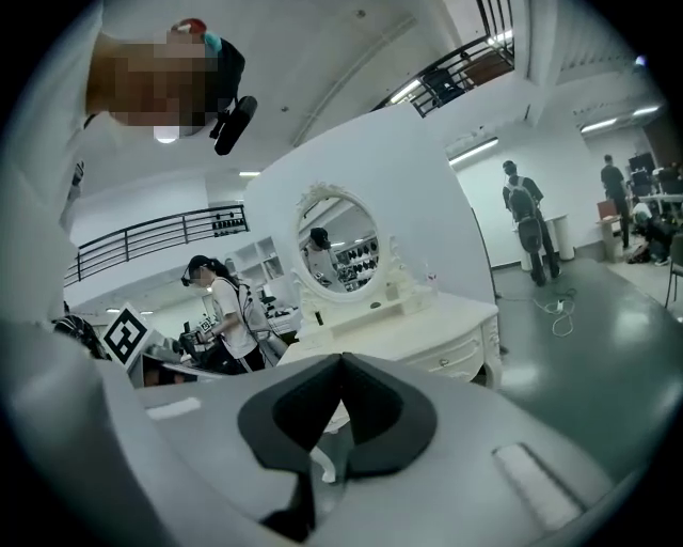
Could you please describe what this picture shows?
A fisheye view from a gripper shows a bright indoor workspace with a white vanity table and oval mirror, while several people wearing caps or backpacks stand or work around the room.

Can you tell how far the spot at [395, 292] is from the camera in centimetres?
80.0 centimetres

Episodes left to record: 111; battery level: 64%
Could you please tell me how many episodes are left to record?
111 episodes

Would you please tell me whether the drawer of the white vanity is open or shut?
It is shut.

